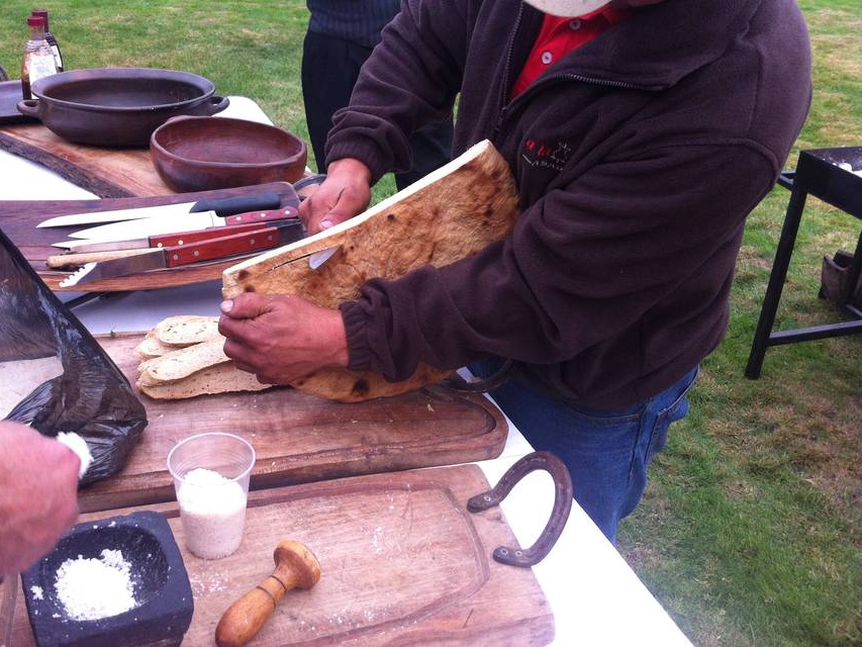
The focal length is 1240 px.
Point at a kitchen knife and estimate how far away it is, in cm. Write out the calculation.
Position in the image: (170, 209)
Opposite edges: (36, 225), (279, 199)
Size in pixels = √((279 - 36)² + (225 - 199)²) = 244 px
Physical size ≈ 35.9 cm
Depth = focal length · physical size / size in pixels = 1240 · 35.9 / 244 = 182.4 cm
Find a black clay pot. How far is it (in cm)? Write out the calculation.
Position in the image: (119, 102)
Opposite edges: (18, 108), (224, 98)
Size in pixels = √((224 - 18)² + (108 - 98)²) = 206 px
Physical size ≈ 37.4 cm
Depth = focal length · physical size / size in pixels = 1240 · 37.4 / 206 = 225.1 cm
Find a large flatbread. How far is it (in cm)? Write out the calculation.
Position in the image: (390, 254)
Opposite edges: (297, 325), (509, 171)
Size in pixels = √((509 - 297)² + (325 - 171)²) = 262 px
Physical size ≈ 32.1 cm
Depth = focal length · physical size / size in pixels = 1240 · 32.1 / 262 = 151.9 cm
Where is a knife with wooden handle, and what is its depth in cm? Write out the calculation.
Position in the image: (169, 226)
Opposite edges: (54, 245), (296, 210)
Size in pixels = √((296 - 54)² + (245 - 210)²) = 245 px
Physical size ≈ 34.6 cm
Depth = focal length · physical size / size in pixels = 1240 · 34.6 / 245 = 175.1 cm
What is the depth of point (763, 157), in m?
1.310
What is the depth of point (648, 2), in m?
1.322
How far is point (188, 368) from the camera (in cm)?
154.0
